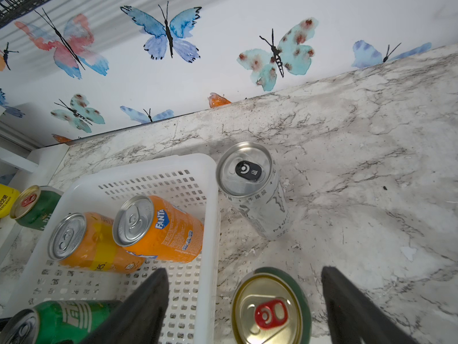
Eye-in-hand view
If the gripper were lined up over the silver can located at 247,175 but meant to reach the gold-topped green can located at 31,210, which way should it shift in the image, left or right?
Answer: left
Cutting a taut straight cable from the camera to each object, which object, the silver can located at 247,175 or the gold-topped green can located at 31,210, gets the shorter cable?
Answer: the silver can
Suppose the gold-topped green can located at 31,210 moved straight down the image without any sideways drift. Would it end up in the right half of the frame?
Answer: no
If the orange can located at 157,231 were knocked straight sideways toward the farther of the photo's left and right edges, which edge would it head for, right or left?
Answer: right
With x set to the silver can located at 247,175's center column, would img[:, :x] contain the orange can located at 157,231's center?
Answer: yes
